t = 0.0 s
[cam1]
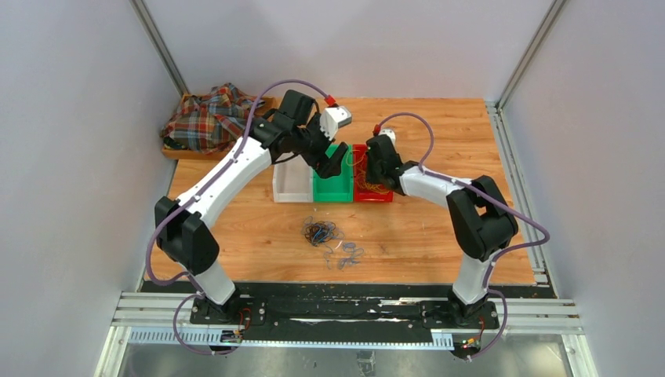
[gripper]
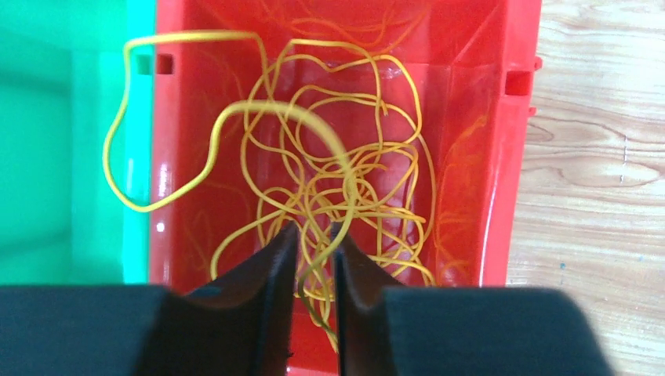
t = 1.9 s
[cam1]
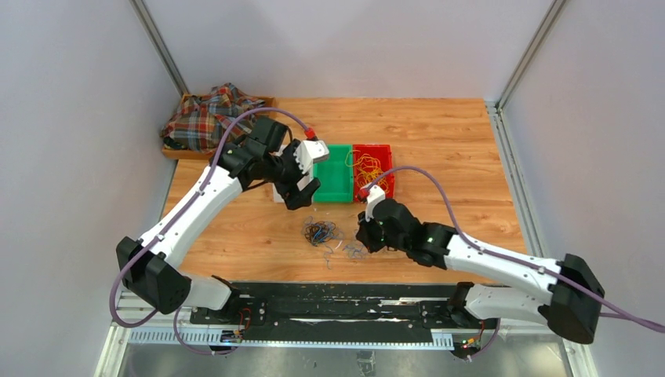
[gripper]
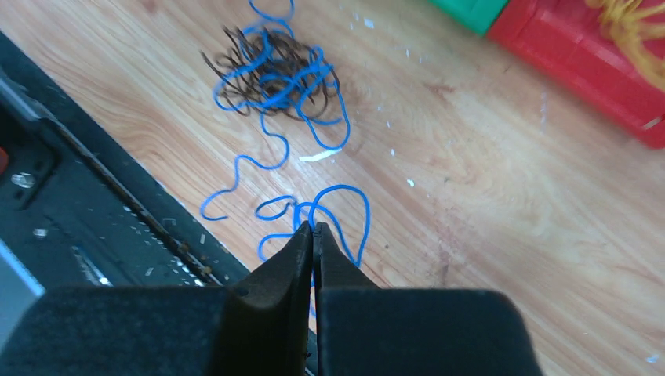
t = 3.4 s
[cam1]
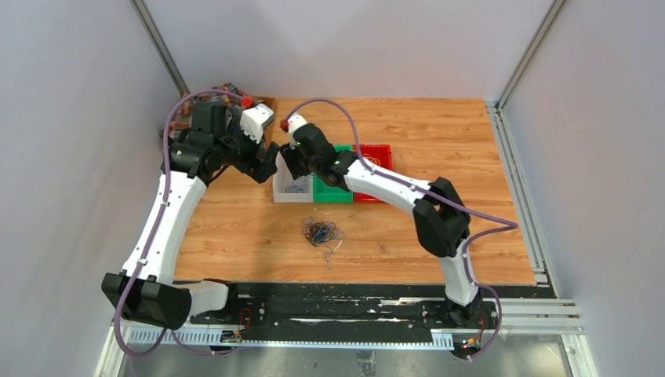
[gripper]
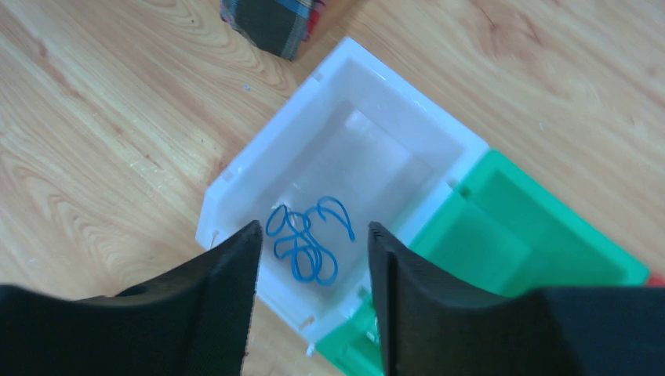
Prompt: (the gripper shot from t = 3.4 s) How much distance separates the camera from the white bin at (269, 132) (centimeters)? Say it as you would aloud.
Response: twenty-two centimetres

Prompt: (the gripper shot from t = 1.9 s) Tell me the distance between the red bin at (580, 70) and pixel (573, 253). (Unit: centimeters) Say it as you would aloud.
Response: twelve centimetres

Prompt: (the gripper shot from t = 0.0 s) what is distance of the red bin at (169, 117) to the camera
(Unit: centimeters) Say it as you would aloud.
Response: eleven centimetres

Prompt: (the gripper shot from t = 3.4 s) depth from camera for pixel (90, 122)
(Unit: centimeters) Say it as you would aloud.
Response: thirty-one centimetres

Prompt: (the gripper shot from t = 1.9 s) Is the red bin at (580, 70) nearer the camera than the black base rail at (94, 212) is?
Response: yes

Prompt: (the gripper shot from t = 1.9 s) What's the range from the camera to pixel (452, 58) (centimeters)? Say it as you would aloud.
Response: twenty-four centimetres

